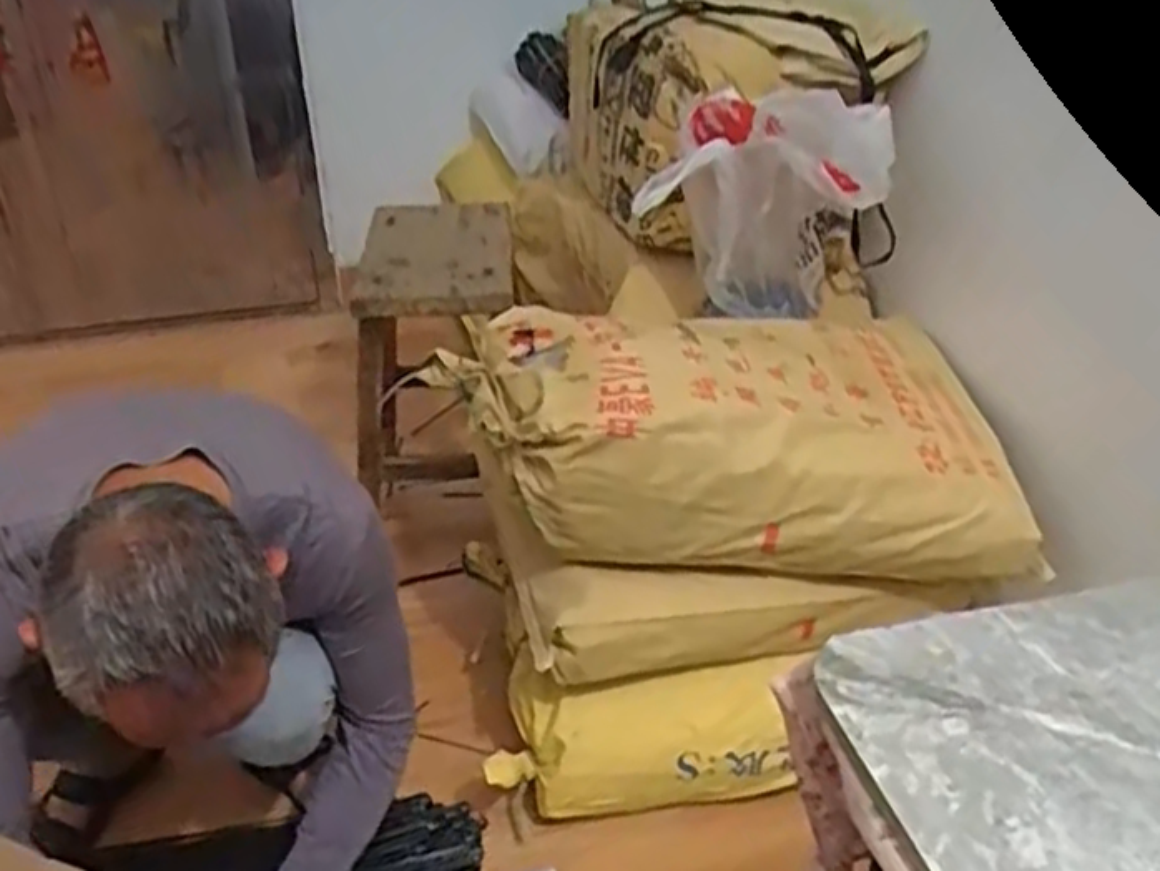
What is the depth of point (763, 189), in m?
1.30
